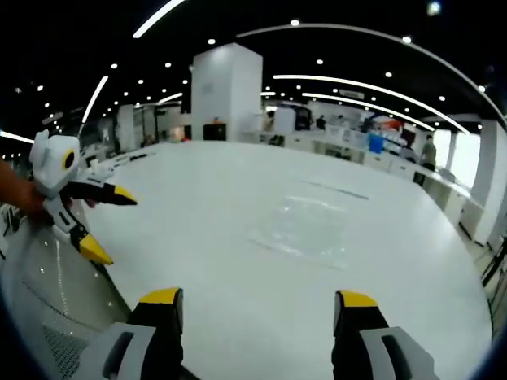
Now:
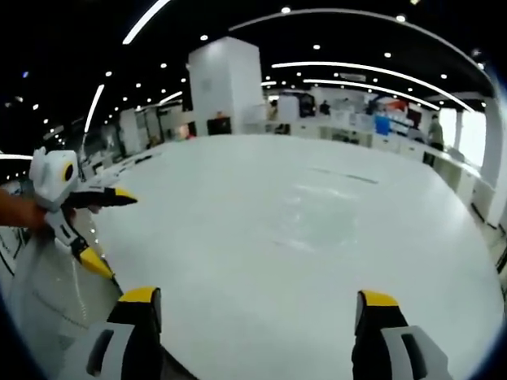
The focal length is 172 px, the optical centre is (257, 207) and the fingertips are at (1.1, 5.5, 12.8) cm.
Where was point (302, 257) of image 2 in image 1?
[291, 263]
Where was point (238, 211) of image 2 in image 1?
[231, 216]
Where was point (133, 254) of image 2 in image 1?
[127, 251]
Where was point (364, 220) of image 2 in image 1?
[352, 232]
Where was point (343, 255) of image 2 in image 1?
[331, 263]
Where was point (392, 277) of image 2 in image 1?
[376, 285]
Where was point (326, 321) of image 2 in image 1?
[312, 323]
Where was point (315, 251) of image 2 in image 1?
[304, 258]
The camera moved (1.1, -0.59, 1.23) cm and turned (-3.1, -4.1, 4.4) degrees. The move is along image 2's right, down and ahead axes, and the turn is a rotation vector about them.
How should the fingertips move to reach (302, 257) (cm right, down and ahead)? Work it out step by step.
Match in image 1: (291, 263)
Lens distortion: small
Corrected for the turn = (291, 263) rotated by (3.1, 4.1, -4.4) degrees = (307, 251)
Disparity in y = 251 - 257 = -6 px, too small to triangulate
Estimated depth ≈ 23.4 cm
Right of the camera ≈ 6.6 cm
Down from the camera ≈ 7.3 cm
From the fingertips = (right, down, depth) - fingertips = (6.6, 7.3, 23.4) - (1.1, 5.5, 12.8) = (5.5, 1.8, 10.6) cm
Between the fingers? no
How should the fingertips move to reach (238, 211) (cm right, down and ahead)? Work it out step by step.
Match in image 1: (231, 216)
Lens distortion: small
Corrected for the turn = (231, 216) rotated by (3.1, 4.1, -4.4) degrees = (244, 208)
Disparity in x = 244 - 238 = 6 px, too small to triangulate
Estimated depth ≈ 34.6 cm
Right of the camera = (x - centre x) × depth / focal length = (238 - 257) × 34.6 / 172 = -3.8 cm
Down from the camera = (y - centre y) × depth / focal length = (211 - 207) × 34.6 / 172 = 0.8 cm
From the fingertips = (right, down, depth) - fingertips = (-3.8, 0.8, 34.6) - (1.1, 5.5, 12.8) = (-4.9, -4.7, 21.8) cm
Between the fingers? no
